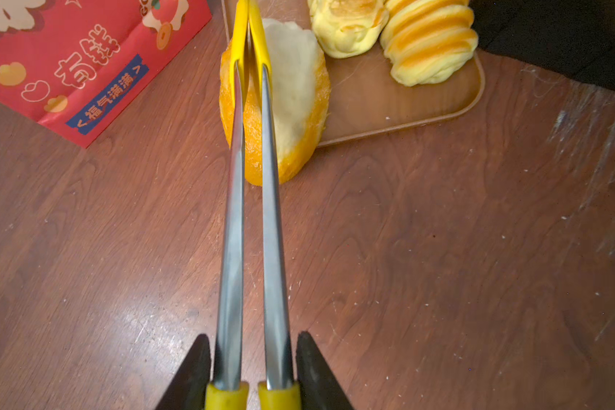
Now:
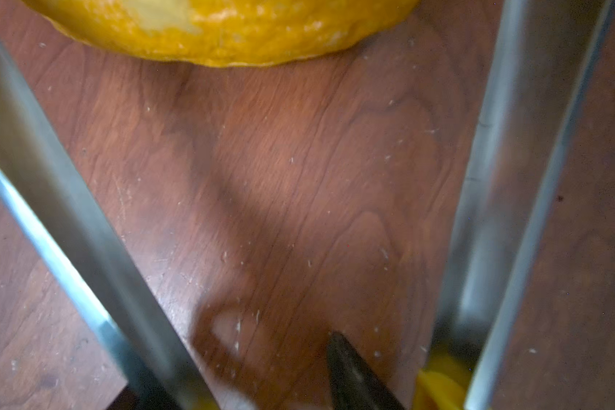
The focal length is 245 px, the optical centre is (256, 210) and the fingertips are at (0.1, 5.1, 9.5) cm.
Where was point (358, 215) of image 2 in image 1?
[346, 239]
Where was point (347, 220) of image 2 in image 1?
[341, 240]
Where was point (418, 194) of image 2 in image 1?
[372, 231]
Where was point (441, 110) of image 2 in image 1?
[381, 195]
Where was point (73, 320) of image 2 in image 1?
[209, 282]
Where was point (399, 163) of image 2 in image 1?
[364, 217]
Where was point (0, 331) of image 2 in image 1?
[172, 286]
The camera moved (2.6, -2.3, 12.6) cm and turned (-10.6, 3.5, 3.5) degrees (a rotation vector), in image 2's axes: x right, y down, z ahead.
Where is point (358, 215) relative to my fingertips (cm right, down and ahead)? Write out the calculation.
Same point in image 1: (346, 239)
Lens distortion: small
Without the rotation = (346, 239) rotated by (10.6, -3.5, -3.5) degrees = (329, 188)
Parallax in x = 329 − 358 = -29 px
Pixels from centre = 329 − 256 = 73 px
Depth = (focal length × move right − pixels from centre × move ahead) / parallax = (245 × 2.6 − 73 × 12.6) / (-29) = (637 − 919.8) / (-29) = -282.8 / (-29) = 9.8 cm
Right of the camera = (x − centre x) × depth / focal length = (358 − 256) × 9.8 / 245 = 4.1 cm
Down from the camera = (y − centre y) × depth / focal length = (215 − 210) × 9.8 / 245 = 0.2 cm
Offset = (right, down, depth) − fingertips = (4.1, 0.2, 9.8) − (0.1, 5.1, 9.5) = (4.0, -4.9, 0.3) cm
Between the fingers? no
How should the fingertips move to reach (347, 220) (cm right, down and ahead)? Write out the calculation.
Same point in image 1: (341, 240)
Lens distortion: small, but non-square pixels can throw off triangulation
Depth by eye ≈ 9.6 cm
Right of the camera = (x − centre x) × depth / focal length = (347 − 256) × 9.6 / 245 = 3.6 cm
Down from the camera = (y − centre y) × depth / focal length = (220 − 210) × 9.6 / 245 = 0.4 cm
Offset = (right, down, depth) − fingertips = (3.6, 0.4, 9.6) − (0.1, 5.1, 9.5) = (3.5, -4.7, 0.1) cm
Between the fingers? no
